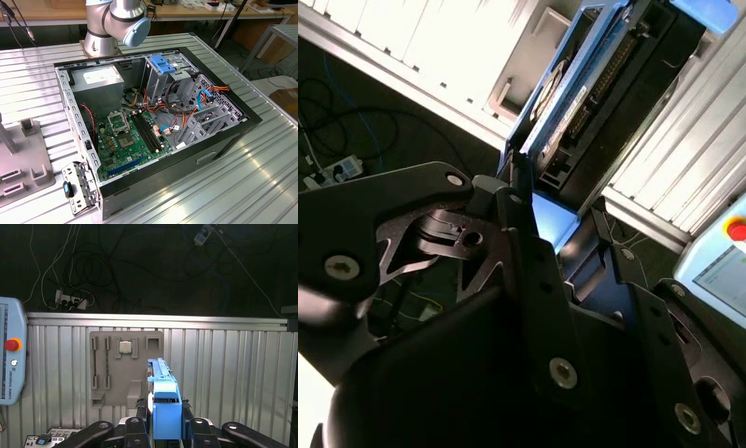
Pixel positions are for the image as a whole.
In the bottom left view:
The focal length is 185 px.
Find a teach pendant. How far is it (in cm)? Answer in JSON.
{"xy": [9, 360], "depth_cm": 49.1}
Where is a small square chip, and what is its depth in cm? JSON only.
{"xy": [124, 347], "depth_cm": 50.9}
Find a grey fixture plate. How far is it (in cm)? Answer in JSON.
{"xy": [125, 368], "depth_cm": 52.6}
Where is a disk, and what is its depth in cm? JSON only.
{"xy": [164, 404], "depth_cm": 13.3}
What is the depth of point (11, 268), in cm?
133.1
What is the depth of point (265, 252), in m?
1.321
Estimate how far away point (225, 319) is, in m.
0.523
